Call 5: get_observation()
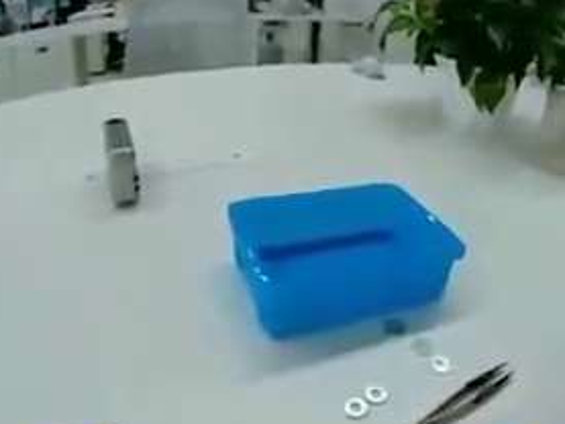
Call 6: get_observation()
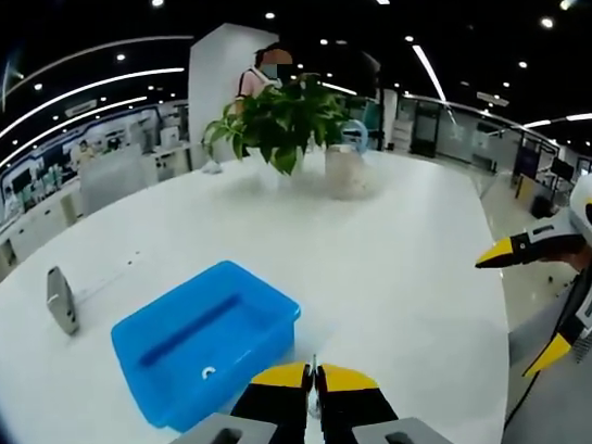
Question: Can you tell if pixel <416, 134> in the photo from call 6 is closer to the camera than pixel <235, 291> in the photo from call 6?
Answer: no

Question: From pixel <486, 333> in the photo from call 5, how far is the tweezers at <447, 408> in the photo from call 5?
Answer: About 3.4 in apart.

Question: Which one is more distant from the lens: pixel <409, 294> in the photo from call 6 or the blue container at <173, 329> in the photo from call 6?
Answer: Pixel <409, 294> in the photo from call 6 is further away.

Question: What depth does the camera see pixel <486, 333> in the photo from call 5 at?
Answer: Close to 12.1 in.

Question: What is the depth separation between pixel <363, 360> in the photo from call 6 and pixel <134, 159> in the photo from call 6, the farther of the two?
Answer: Pixel <134, 159> in the photo from call 6 is 35.5 in farther back.

